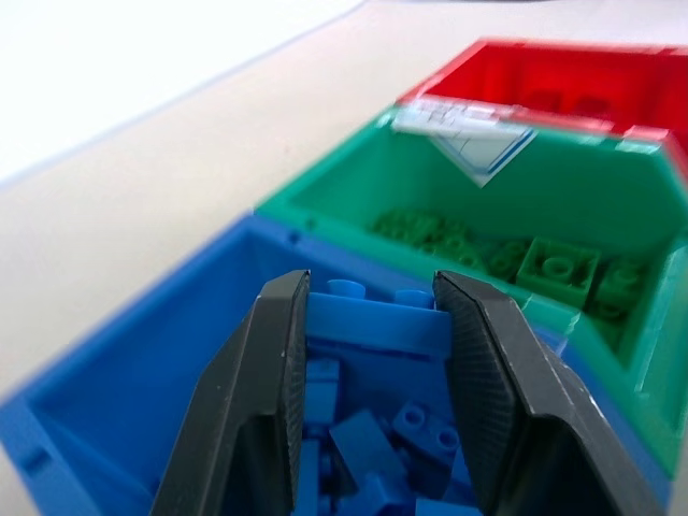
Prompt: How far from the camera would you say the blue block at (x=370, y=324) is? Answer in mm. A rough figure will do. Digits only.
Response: 89

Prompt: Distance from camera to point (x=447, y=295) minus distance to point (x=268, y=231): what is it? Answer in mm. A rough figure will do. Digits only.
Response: -89

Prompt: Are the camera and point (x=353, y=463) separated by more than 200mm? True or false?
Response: false

